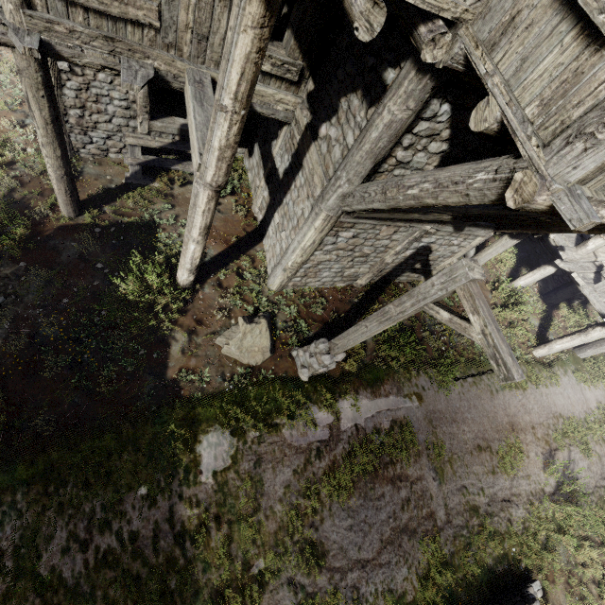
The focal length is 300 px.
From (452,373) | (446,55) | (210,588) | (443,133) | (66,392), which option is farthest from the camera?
(452,373)

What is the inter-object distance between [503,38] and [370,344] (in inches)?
262

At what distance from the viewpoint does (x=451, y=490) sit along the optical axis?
7281 millimetres

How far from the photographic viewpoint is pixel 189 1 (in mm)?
4613

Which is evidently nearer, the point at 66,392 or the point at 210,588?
the point at 210,588

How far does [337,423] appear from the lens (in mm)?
7000

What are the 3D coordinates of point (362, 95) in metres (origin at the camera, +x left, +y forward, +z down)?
(-0.93, 4.69, -3.20)

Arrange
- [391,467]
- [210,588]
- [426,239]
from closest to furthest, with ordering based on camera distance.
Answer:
[210,588], [391,467], [426,239]

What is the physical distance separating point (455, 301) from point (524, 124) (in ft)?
27.1

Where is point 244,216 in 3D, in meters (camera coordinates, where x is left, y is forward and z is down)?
(1.74, 9.08, -2.57)

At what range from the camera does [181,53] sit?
5.20 metres

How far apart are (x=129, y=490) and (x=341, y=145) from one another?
23.6 feet

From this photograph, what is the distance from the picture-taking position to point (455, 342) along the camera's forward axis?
9.53m

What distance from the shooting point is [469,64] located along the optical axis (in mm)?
3416

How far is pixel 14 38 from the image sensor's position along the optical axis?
4.42 m

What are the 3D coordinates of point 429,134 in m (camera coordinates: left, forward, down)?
(-1.96, 4.66, -2.59)

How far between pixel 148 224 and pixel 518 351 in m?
12.3

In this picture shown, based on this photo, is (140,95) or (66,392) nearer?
(66,392)

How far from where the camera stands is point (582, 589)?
7594 millimetres

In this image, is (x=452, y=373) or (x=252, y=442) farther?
(x=452, y=373)

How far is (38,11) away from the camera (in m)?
4.39

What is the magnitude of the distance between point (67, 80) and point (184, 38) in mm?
4094

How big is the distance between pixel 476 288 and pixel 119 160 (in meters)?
10.1
